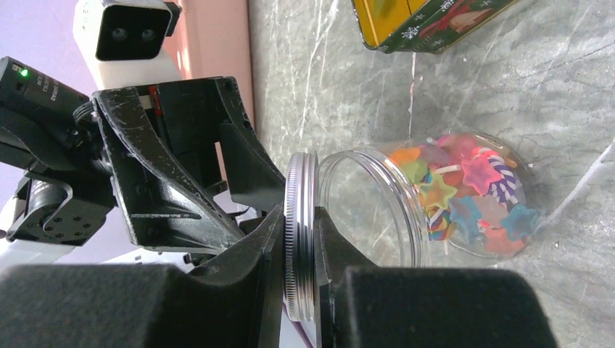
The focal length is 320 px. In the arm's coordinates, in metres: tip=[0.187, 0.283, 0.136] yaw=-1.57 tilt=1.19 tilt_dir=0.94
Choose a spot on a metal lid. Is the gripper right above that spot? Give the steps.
Metal lid: pixel (302, 183)
Spot straight below the gripper: (452, 182)
Error right in the picture ≈ 0.010 m, ignoring height (the point only appears left of the landing spot because of the viewpoint)
Error up in the picture ≈ 0.018 m
Picture right, in the arm's axes = (cos(yaw), sin(yaw)) = (cos(-1.57), sin(-1.57)) = (0.001, -1.000)
Picture up, in the arm's axes = (-sin(yaw), cos(yaw)) = (1.000, 0.001)
Move = error right * picture right + error up * picture up = 0.010 * (0.001, -1.000) + 0.018 * (1.000, 0.001) = (0.018, -0.010) m
Target = tip + move = (0.187, 0.283) + (0.018, -0.010) = (0.205, 0.273) m
Distance to move = sqrt(0.018^2 + (-0.010)^2) = 0.021 m
Lined up (within 0.02 m)? 0.021 >= 0.02, so no
